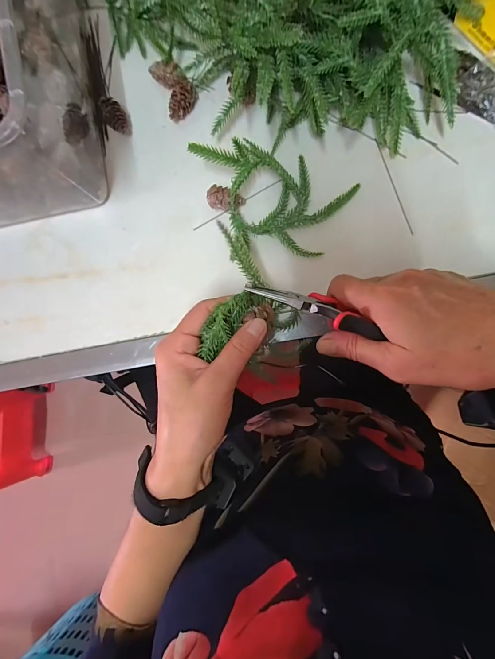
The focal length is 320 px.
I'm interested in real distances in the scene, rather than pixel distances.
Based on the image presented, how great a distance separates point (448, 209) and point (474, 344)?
0.19 m

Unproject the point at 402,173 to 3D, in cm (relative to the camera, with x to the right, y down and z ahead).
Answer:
(14.9, -15.0, 30.7)

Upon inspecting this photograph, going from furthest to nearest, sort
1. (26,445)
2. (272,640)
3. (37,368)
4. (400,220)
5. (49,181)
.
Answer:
1. (26,445)
2. (37,368)
3. (400,220)
4. (49,181)
5. (272,640)

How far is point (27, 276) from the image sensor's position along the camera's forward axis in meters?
0.35

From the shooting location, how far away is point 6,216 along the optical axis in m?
0.32

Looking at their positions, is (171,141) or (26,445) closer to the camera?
(171,141)

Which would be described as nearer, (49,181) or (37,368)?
(49,181)

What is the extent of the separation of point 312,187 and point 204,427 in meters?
0.25

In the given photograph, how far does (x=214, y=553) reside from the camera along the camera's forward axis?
253 mm

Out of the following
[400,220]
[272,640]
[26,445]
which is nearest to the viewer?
[272,640]

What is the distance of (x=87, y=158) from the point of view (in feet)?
0.95

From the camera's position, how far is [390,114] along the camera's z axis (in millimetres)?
291

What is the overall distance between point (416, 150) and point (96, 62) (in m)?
0.34

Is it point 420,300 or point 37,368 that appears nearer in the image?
point 420,300

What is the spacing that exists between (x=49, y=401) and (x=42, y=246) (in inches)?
40.85

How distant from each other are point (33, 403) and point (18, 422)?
2.77 inches

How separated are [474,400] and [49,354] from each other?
0.38 meters

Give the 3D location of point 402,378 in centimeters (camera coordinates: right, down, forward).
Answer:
(9.4, 3.0, 19.3)

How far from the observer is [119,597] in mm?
260

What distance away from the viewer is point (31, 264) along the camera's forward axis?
1.136 ft

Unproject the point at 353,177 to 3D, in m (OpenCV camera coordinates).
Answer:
(0.105, -0.151, 0.315)

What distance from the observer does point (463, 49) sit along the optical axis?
29.9 cm

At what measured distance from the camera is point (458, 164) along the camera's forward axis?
0.30 m
